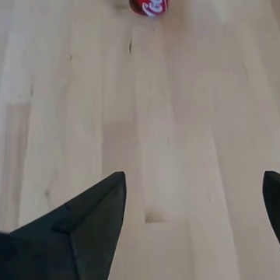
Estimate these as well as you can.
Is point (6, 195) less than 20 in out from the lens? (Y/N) Y
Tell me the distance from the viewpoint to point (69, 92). around 14.2 in
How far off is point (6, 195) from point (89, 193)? around 10.6 in
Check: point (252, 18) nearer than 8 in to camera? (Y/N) N
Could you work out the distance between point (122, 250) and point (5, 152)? around 7.5 in
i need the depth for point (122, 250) around 10.8 in
